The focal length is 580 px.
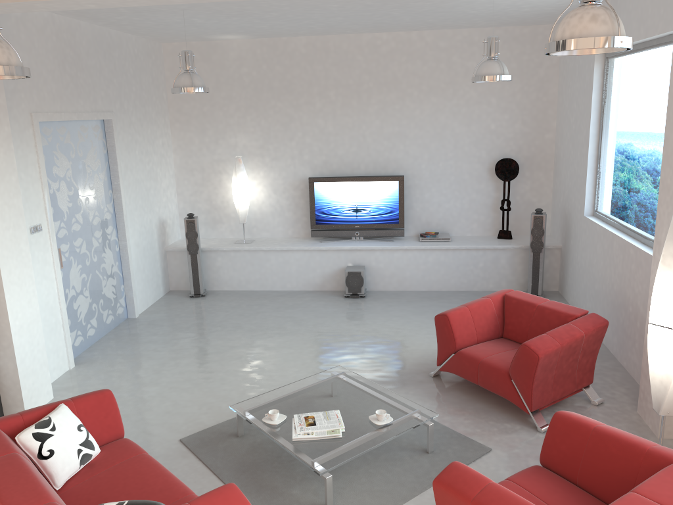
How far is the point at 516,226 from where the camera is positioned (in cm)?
840

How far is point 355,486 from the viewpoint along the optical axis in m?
3.93

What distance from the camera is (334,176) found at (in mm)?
8506

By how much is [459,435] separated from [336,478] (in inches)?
42.5

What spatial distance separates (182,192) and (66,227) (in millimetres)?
2853

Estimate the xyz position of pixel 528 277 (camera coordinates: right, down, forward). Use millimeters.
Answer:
(2518, 331, 7636)

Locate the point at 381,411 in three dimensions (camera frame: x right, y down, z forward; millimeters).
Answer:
(327, 1152, 4232)

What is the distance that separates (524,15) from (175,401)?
5751 millimetres

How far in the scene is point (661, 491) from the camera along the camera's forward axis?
267 centimetres

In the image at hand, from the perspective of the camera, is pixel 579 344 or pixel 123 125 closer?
pixel 579 344

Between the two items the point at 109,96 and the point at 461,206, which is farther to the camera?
the point at 461,206

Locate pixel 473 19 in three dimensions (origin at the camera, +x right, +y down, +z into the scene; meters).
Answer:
(1.66, -2.81, 7.04)

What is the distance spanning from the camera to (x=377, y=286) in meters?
8.21

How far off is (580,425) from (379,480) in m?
1.40

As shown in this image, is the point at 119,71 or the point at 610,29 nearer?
the point at 610,29

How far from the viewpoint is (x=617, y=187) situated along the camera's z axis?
609cm

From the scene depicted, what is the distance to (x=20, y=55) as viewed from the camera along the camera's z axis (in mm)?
5228

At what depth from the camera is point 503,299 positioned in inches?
219

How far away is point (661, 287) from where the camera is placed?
3.74m

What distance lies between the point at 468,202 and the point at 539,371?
4245 millimetres

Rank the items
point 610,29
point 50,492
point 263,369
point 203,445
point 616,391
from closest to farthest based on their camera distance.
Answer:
1. point 610,29
2. point 50,492
3. point 203,445
4. point 616,391
5. point 263,369

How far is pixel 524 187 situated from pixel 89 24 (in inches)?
232

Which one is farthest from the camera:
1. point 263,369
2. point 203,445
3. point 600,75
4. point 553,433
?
point 600,75
